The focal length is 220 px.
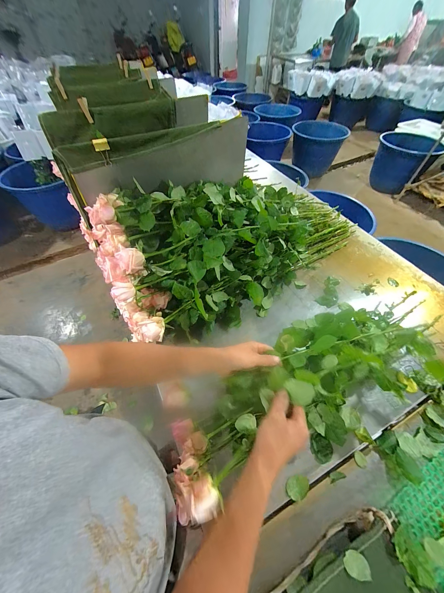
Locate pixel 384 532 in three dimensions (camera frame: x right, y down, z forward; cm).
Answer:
(28.7, 41.7, 39.1)

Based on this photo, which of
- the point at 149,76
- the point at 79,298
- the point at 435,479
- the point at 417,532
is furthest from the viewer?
the point at 79,298

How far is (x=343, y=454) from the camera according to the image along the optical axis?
0.481 m

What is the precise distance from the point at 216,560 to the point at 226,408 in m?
0.238

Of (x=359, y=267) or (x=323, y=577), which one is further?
(x=359, y=267)

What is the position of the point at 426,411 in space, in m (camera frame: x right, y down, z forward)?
(0.492, 0.277, 0.531)

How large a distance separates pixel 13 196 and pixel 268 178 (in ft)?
6.632

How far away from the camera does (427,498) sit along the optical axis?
1.410 feet

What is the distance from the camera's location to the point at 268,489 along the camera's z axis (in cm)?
30.2

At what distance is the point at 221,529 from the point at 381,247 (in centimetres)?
101.0

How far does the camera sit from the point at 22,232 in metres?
2.097

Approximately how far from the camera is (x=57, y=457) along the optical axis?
21.0cm

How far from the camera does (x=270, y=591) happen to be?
0.367 m

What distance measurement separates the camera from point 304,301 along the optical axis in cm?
72.6

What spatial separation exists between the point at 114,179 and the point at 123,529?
71.5 centimetres

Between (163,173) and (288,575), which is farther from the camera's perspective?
(163,173)

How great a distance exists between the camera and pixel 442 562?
0.388m

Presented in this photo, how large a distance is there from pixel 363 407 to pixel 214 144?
0.814m

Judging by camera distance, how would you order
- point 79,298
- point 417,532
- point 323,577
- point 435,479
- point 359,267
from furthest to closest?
point 79,298, point 359,267, point 435,479, point 417,532, point 323,577

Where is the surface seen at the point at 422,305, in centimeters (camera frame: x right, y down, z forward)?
(64.0, 2.9, 70.4)

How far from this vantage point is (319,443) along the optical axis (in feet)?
1.601

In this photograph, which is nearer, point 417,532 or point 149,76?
point 417,532

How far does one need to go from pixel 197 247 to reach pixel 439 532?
74.7 centimetres
